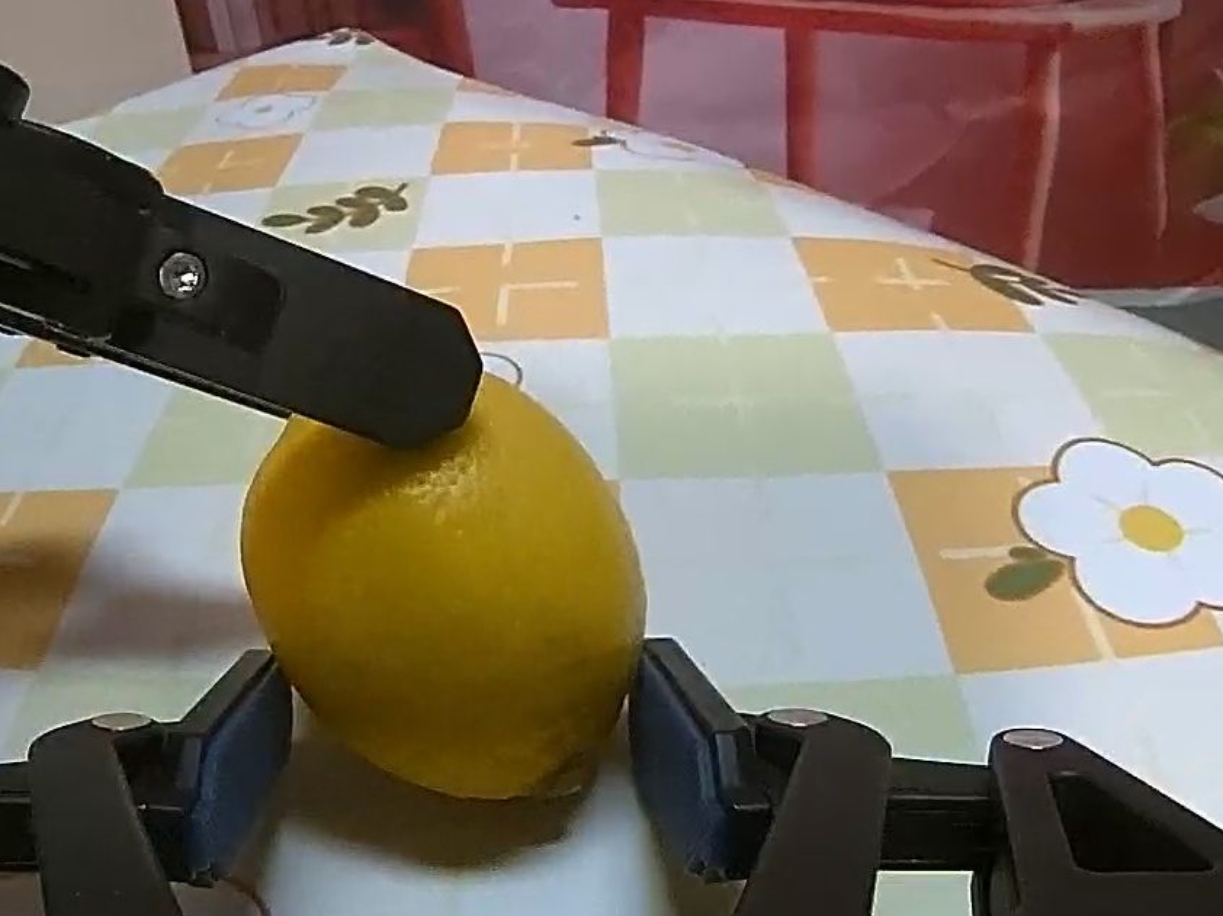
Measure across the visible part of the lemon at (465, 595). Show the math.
Actual span ≈ 4.6 cm
Opposite edges: (268, 642), (637, 556)
Span in pixels = sqrt((637 - 268)^2 + (642 - 556)^2) = 379 px
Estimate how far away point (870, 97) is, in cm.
71.0
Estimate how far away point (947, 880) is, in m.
0.128
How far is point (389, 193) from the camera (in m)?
0.355
